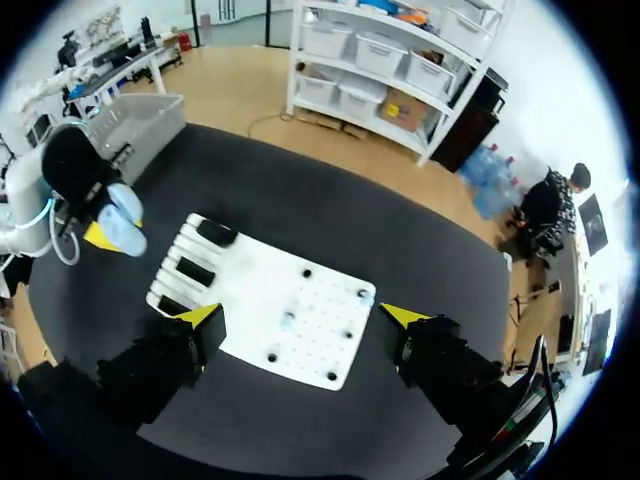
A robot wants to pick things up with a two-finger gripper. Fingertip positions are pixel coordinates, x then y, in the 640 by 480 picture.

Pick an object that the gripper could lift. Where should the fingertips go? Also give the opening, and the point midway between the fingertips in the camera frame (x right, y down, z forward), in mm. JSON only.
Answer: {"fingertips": [[211, 252], [227, 223]], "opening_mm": 48, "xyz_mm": [-122, 6, 276]}

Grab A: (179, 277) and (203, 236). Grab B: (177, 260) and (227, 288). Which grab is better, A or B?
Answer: B

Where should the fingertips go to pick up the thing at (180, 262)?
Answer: [[193, 288], [206, 260]]

